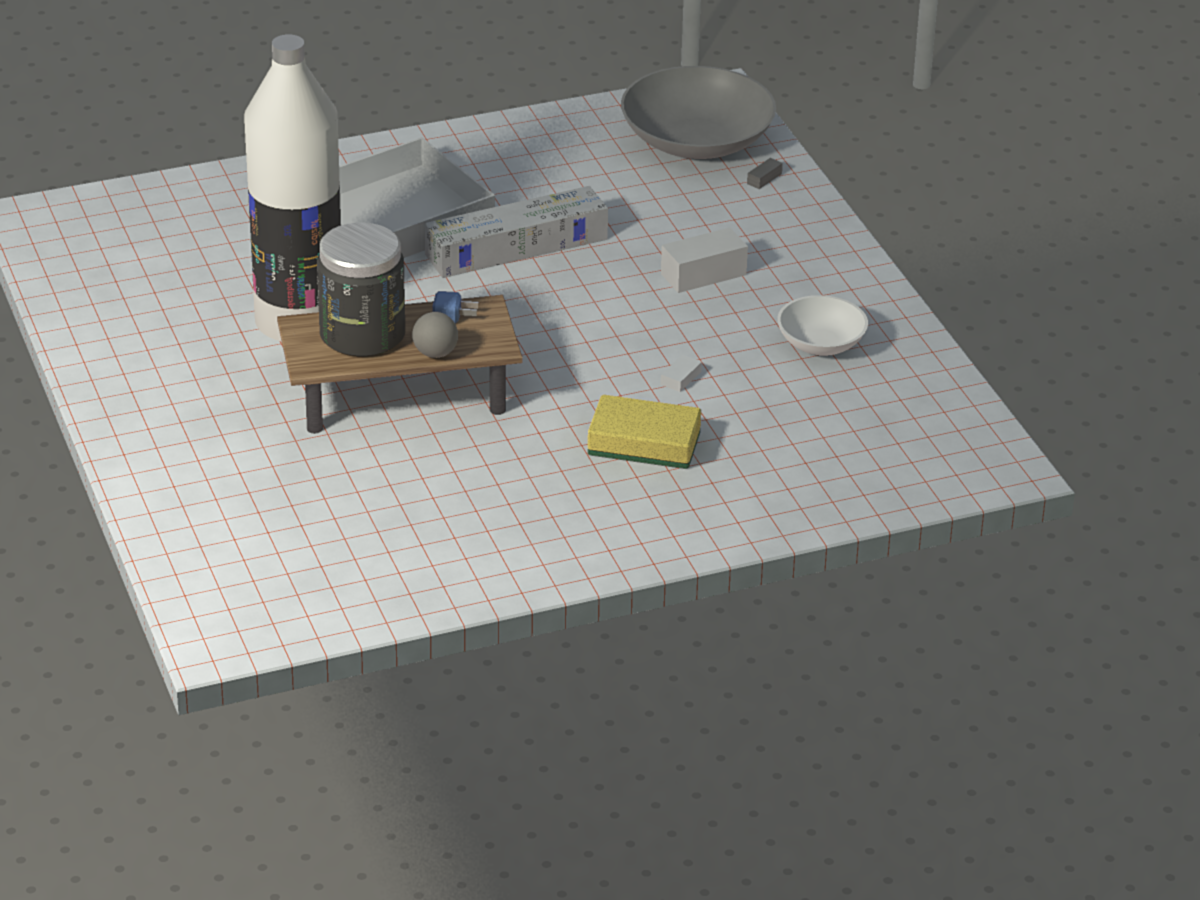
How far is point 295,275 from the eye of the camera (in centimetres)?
330.7

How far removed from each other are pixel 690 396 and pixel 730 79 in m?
0.542

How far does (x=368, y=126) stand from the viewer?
5.458m

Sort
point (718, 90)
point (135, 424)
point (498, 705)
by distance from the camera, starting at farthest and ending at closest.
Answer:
1. point (498, 705)
2. point (718, 90)
3. point (135, 424)

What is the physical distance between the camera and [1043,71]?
5.633 m

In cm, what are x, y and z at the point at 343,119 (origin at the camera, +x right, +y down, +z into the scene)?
(-40.8, -52.6, 547.4)

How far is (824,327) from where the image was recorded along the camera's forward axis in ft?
11.106

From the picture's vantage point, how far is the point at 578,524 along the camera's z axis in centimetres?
313.3

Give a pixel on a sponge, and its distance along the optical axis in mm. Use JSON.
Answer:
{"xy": [644, 431], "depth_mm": 3201}

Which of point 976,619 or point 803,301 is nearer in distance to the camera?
point 803,301

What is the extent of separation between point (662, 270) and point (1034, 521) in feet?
1.635

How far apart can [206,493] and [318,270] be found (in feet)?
0.759

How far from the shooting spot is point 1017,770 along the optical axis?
4.266 metres

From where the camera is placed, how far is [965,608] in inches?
177.88

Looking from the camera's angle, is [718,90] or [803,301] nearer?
[803,301]

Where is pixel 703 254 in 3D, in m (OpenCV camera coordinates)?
(0.103, -0.195, 3.430)

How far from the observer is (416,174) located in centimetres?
359.9

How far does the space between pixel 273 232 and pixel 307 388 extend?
0.565 ft
